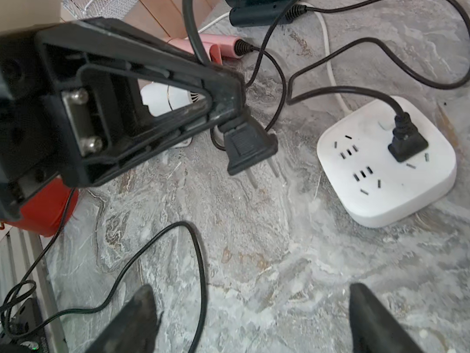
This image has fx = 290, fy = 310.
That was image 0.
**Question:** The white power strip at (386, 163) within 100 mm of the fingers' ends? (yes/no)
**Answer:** No

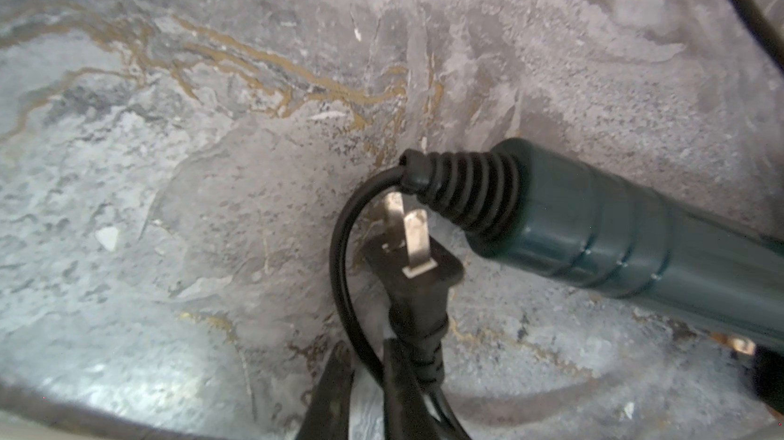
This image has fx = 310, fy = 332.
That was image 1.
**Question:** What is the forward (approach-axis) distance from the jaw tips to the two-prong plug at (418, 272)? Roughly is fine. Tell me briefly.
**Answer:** 7 mm from the fingertips.

